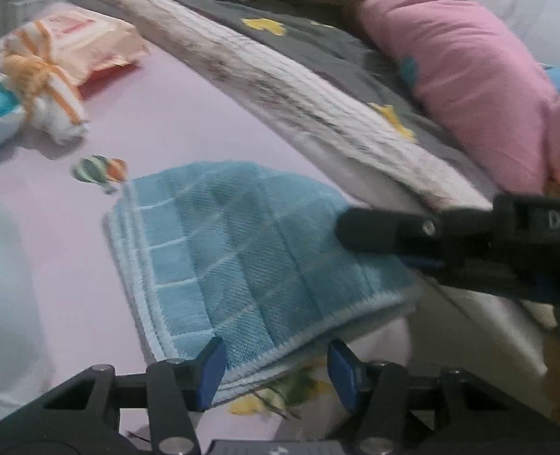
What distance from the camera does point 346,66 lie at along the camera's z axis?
1.308ft

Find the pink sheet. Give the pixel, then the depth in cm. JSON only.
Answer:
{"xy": [191, 107], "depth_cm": 30.0}

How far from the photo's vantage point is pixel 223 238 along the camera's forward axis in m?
0.172

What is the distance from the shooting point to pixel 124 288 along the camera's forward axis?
0.177m

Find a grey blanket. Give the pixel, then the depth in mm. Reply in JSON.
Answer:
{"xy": [320, 43], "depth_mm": 439}

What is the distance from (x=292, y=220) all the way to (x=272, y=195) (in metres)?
0.019

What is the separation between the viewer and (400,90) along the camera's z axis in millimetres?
420

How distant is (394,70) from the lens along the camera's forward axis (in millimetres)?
478

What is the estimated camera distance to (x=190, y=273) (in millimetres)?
172

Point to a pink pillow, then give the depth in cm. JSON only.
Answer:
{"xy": [465, 89], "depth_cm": 33.8}

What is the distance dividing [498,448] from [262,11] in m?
0.589

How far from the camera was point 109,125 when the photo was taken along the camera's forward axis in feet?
0.865

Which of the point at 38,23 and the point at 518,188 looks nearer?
the point at 38,23

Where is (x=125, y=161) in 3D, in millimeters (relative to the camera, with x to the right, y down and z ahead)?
(-119, -54, 241)

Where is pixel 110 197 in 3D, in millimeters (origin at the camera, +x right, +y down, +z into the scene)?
(-118, -23, 216)

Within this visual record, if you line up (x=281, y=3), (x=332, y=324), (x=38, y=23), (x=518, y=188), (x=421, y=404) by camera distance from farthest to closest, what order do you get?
(x=281, y=3) → (x=518, y=188) → (x=38, y=23) → (x=332, y=324) → (x=421, y=404)

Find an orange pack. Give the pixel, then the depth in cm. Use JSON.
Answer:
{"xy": [92, 43], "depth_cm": 26.6}

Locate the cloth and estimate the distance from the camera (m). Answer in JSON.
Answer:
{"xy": [237, 267], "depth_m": 0.169}

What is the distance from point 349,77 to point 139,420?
396mm

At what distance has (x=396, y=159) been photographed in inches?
10.79

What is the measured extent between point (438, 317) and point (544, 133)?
0.256 meters

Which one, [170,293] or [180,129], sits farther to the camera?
[180,129]
